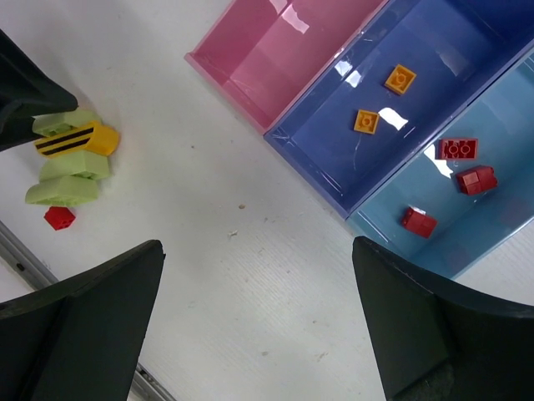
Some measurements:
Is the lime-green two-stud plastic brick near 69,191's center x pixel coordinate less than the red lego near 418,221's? yes
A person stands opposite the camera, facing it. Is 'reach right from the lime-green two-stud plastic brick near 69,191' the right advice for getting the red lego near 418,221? no
